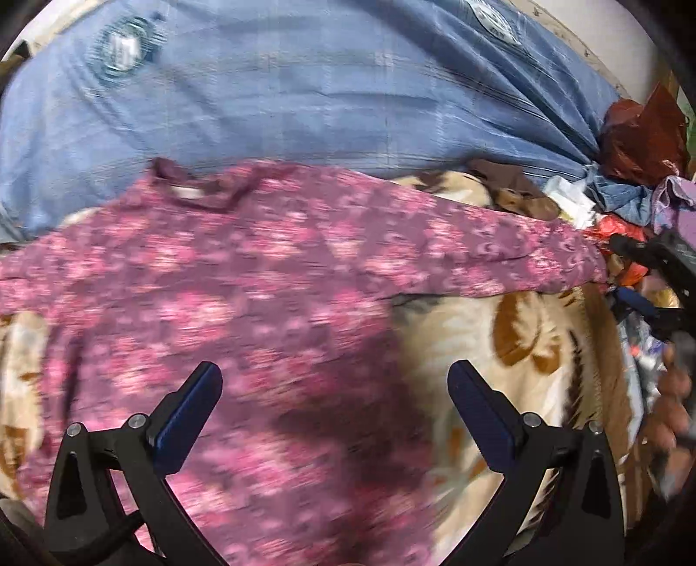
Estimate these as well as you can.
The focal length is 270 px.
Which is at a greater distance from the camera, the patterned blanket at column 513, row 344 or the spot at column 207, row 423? patterned blanket at column 513, row 344
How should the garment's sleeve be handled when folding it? Grasp the cuff gently and fold it inward.
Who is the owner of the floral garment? The photo cannot tell.
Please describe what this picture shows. A purple garment with a pink floral pattern is spread over a cream and brown patterned blanket, in front of a large blue fabric-covered bulk, with black gripper jaws in the foreground and assorted cloths and bags at the right.
